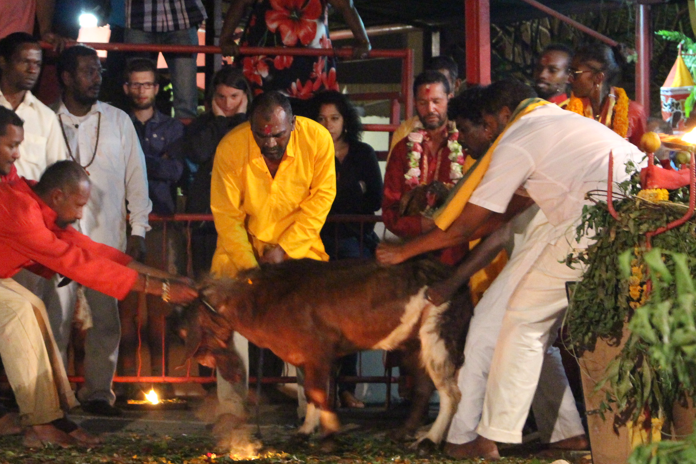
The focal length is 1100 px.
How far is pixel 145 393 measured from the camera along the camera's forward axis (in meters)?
8.61

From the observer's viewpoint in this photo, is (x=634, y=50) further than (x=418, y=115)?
Yes

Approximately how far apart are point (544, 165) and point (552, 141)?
0.47 feet

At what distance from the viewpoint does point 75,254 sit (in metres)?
6.81

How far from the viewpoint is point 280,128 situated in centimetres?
739

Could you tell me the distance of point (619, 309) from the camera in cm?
547

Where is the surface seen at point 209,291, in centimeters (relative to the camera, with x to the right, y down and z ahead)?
(-86, 37, 677)

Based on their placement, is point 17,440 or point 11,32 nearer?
point 17,440

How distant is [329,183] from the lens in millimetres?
7761

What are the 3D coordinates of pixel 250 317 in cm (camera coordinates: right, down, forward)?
(-60, 53, 677)

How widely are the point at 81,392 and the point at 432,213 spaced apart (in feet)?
10.1

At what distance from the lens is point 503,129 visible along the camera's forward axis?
681 cm

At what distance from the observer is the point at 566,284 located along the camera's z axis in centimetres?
570

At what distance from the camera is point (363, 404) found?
29.1ft

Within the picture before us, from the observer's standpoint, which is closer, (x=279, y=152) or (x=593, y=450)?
(x=593, y=450)

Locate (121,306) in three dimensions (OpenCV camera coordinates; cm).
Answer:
(-183, 60, 886)

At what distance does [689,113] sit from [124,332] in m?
5.56

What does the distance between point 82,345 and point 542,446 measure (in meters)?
3.79

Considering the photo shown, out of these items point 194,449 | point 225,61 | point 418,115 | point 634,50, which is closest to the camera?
point 194,449

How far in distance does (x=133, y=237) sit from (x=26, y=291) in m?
1.18

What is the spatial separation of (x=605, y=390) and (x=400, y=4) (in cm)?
874

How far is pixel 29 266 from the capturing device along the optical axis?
24.2 ft

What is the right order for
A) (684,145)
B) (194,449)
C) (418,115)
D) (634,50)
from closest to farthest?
(684,145), (194,449), (418,115), (634,50)
